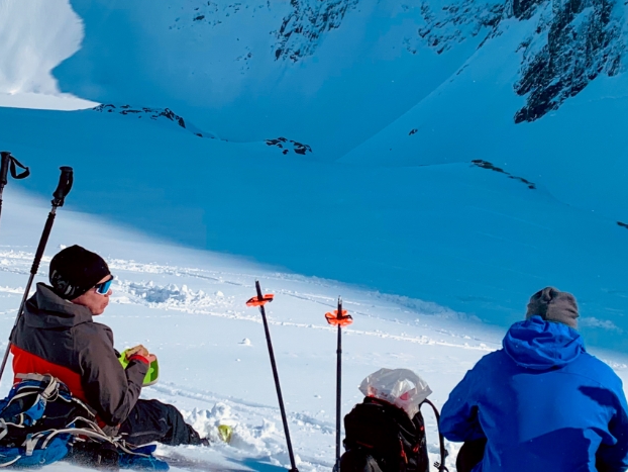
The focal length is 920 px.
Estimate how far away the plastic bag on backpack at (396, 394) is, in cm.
474.6
